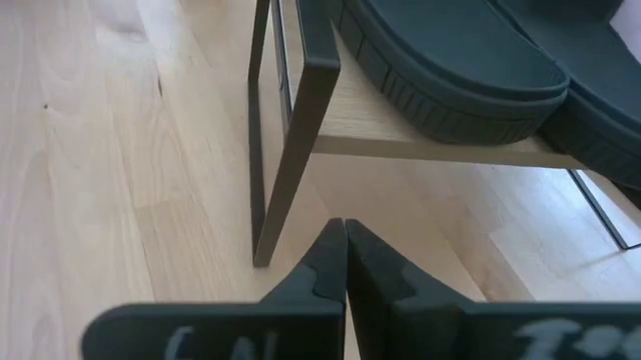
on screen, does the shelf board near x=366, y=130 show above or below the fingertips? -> In the image, the shelf board near x=366, y=130 is above the fingertips.
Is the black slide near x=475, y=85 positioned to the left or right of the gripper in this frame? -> Looks like right.
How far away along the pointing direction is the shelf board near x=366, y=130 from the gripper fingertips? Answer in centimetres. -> Around 4.0 centimetres to go.
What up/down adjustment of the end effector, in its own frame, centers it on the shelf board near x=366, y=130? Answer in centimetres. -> The gripper's vertical error to the shelf board near x=366, y=130, expressed in its own frame, is 2.7 centimetres up.
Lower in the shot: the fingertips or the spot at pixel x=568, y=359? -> The spot at pixel x=568, y=359 is lower in the shot.
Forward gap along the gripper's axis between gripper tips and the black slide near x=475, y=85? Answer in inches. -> 1.4 inches more.
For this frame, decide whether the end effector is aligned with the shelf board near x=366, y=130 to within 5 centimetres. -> yes
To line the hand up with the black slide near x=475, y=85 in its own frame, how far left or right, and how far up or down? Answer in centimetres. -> It's 5.0 centimetres to the right and 4.6 centimetres up.
